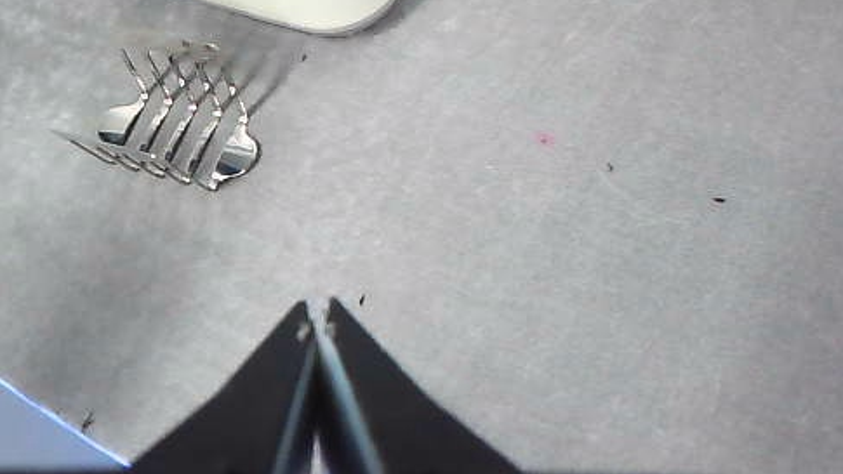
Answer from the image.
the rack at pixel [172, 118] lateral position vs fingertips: 9.2 centimetres left
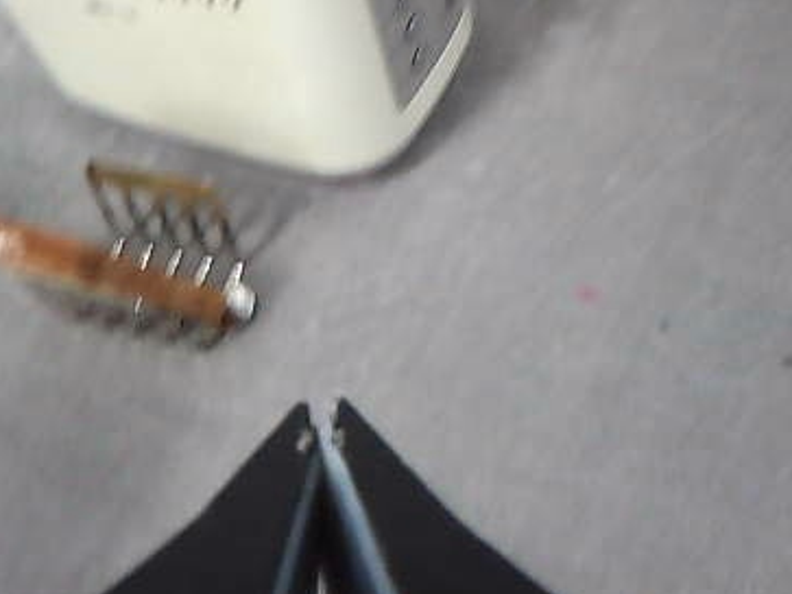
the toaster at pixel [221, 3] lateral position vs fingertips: 4.4 centimetres left
